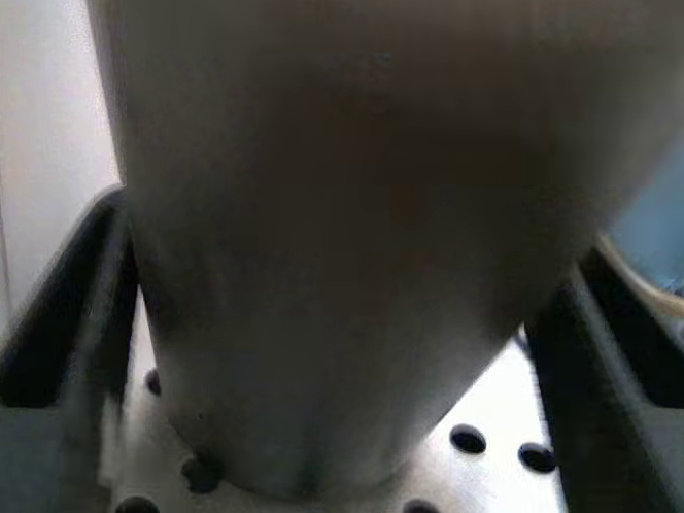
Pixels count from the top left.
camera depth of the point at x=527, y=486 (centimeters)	16
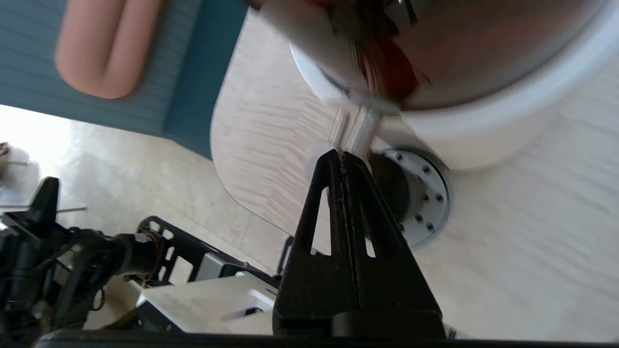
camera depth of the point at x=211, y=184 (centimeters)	170
